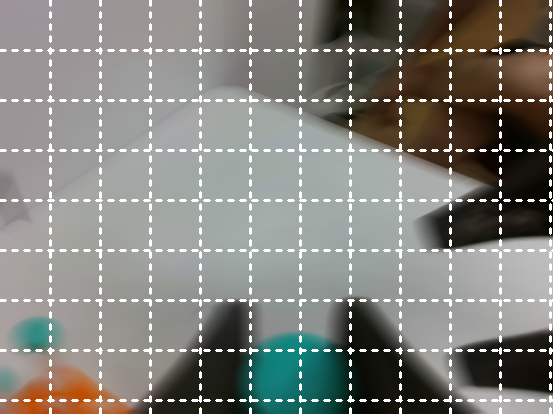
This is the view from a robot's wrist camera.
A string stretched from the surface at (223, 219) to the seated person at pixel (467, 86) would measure 628 millimetres.
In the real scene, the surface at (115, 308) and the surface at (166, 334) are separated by 51 millimetres, point to point.
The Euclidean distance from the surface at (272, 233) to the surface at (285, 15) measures 428 millimetres.
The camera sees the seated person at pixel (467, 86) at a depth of 965 millimetres.
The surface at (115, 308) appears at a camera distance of 445 millimetres.
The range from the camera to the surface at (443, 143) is 1105 millimetres.
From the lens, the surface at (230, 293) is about 473 millimetres away.
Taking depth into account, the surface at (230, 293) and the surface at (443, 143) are 772 millimetres apart.
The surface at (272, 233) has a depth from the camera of 534 millimetres.
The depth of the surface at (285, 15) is 811 millimetres.
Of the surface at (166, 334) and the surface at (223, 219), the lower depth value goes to the surface at (166, 334).
